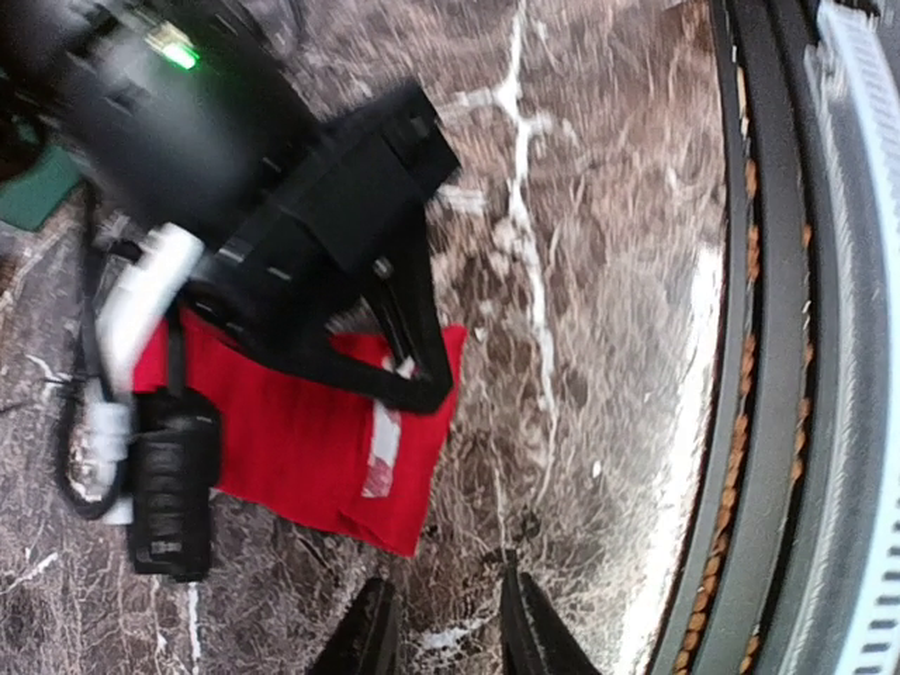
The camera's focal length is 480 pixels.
<question>Forward distance along the approach axis, fingertips to the red fabric near (298, 435)?</question>
<answer>96 mm</answer>
<question>How far to the side of the end effector does the red fabric near (298, 435) lie?</question>
<answer>59 mm left</answer>
